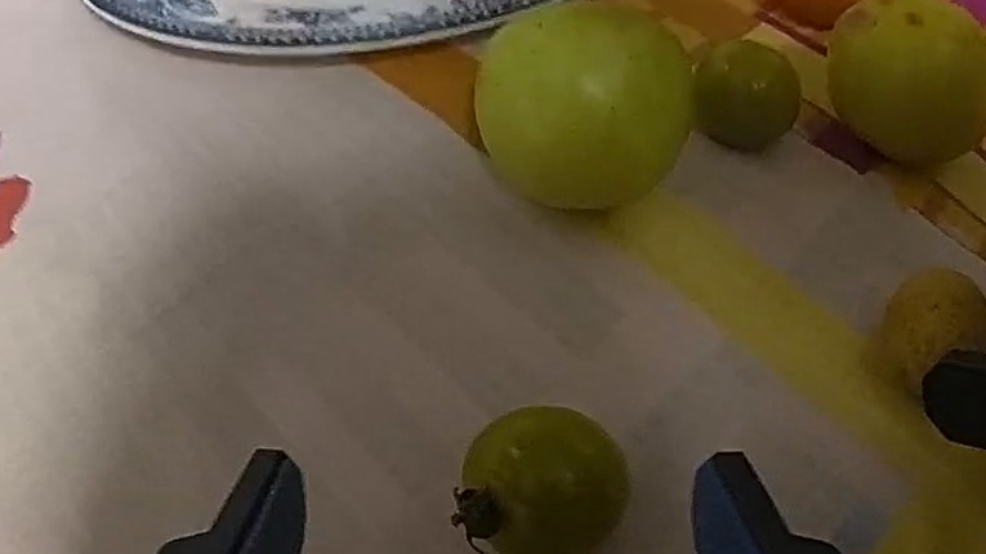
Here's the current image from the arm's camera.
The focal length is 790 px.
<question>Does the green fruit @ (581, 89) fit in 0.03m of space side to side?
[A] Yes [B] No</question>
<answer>B</answer>
